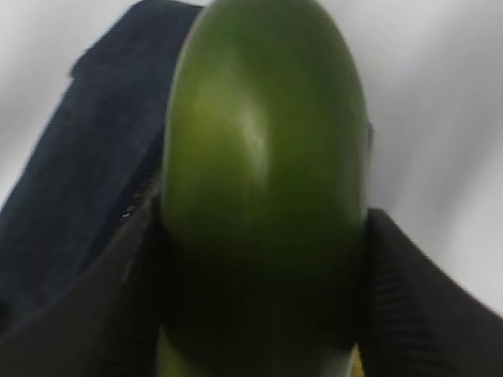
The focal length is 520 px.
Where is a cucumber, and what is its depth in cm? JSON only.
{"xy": [264, 175], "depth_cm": 9.1}
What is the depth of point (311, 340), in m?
0.10
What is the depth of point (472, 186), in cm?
36.1
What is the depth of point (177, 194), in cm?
10.1
